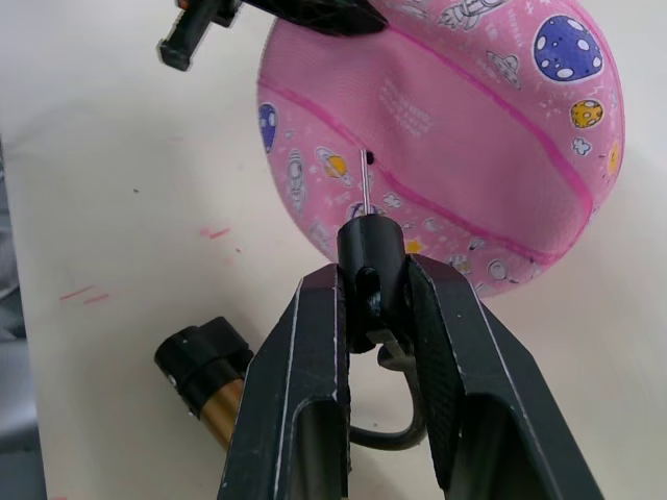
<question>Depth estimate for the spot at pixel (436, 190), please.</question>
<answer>About 18.9 cm.</answer>
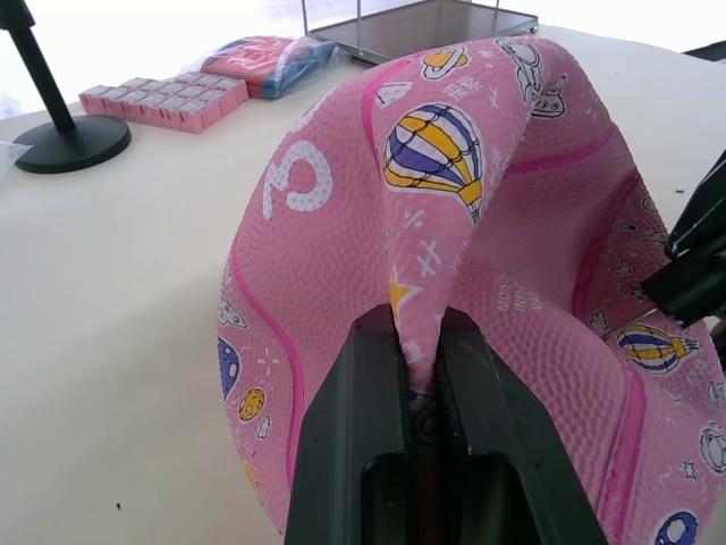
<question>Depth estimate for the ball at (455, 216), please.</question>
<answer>About 7.7 cm.</answer>
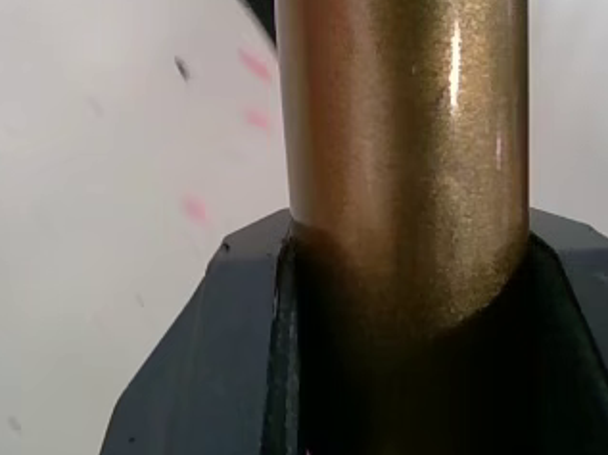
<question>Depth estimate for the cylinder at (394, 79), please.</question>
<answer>About 7.3 cm.</answer>
